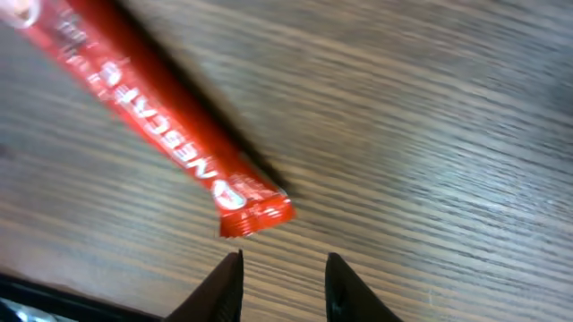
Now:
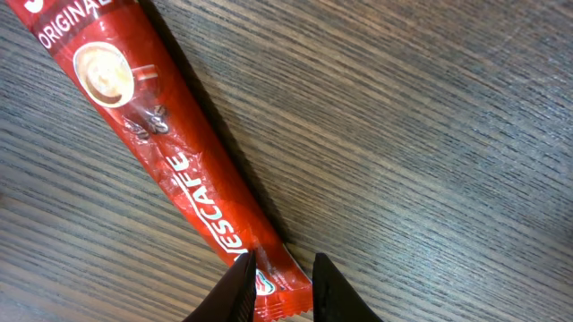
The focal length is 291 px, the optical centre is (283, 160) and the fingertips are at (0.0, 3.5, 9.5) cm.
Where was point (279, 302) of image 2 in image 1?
[253, 216]
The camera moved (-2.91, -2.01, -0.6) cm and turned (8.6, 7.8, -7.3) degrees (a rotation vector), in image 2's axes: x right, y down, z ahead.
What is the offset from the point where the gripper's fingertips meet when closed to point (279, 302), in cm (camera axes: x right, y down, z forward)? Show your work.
Match in image 1: (253, 216)
Lens distortion: small
Without the rotation = (253, 216) rotated by (-8.6, -7.8, 7.3) degrees = (200, 258)
Disparity in x = 200 - 279 = -79 px
Pixels from centre = 200 - 283 = -83 px
Depth = (focal length * move right - pixels from centre * move ahead) / disparity = (291 * (-2.91) - (-83) * (-0.6)) / (-79) = (-846.81 - 49.8) / (-79) = -896.61 / (-79) = 11.3 cm
Right of the camera = (x - centre x) * depth / focal length = (279 - 283) * 11.3 / 291 = -0.2 cm
Down from the camera = (y - centre y) * depth / focal length = (302 - 160) * 11.3 / 291 = 5.5 cm
From the fingertips = (right, down, depth) - fingertips = (-0.2, 5.5, 11.3) - (0.0, 3.5, 9.5) = (-0.2, 2.0, 1.8) cm
Would the fingertips close on that exact spot? no
